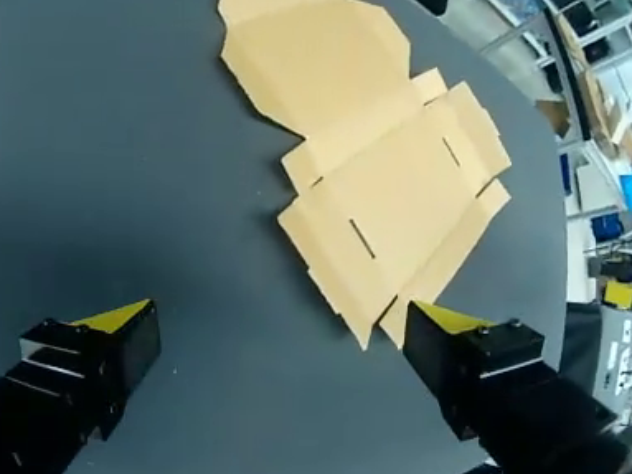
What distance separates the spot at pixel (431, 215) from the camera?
approximately 38.9 centimeters
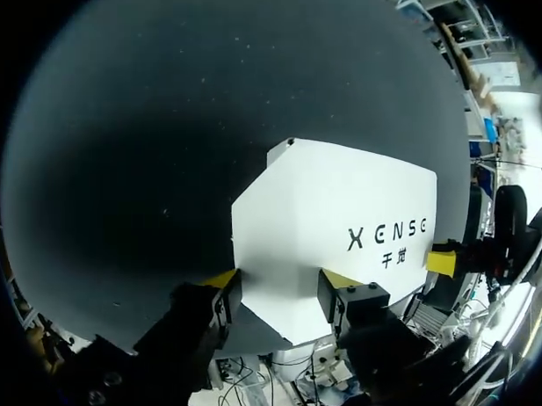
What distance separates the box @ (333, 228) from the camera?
approximately 11.7 centimeters
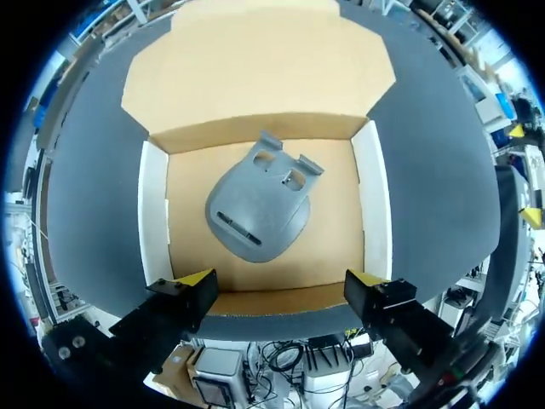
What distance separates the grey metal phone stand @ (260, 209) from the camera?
approximately 14.6 centimeters
